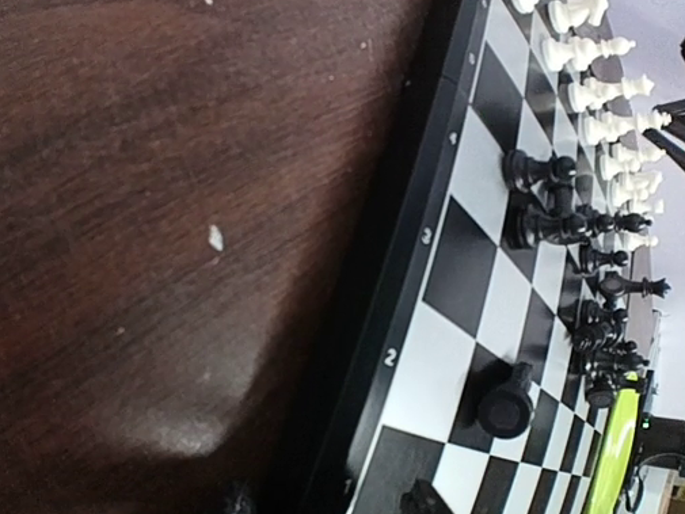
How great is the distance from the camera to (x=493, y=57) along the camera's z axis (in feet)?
0.47

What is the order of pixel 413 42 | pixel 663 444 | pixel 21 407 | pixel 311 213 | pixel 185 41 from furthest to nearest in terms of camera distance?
pixel 663 444 → pixel 413 42 → pixel 311 213 → pixel 185 41 → pixel 21 407

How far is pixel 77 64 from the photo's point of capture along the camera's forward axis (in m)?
0.07

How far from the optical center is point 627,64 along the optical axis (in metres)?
0.46

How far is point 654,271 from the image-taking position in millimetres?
556

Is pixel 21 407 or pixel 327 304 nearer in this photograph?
pixel 21 407

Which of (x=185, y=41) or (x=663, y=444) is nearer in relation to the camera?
(x=185, y=41)

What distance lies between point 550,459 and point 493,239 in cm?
12.3

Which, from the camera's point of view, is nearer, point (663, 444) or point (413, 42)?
point (413, 42)

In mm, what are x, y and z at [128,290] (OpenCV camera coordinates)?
(-39, 6, 77)

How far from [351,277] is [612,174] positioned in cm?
21.4

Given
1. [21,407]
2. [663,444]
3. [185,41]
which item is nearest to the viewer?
[21,407]

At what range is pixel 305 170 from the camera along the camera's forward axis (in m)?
0.11

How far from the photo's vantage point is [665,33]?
0.41 meters

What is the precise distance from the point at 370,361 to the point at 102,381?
5.7 cm

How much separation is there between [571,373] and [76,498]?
20.9cm

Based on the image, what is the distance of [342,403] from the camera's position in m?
0.10

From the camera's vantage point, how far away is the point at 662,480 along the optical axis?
56.7 centimetres

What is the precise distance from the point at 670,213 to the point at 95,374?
63.7 centimetres

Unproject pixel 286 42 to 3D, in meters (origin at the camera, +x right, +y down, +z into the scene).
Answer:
(-0.013, -0.052, 0.103)

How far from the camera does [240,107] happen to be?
0.308ft

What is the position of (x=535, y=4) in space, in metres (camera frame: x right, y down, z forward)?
(0.092, -0.119, 0.182)

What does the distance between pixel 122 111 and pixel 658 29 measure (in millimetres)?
591
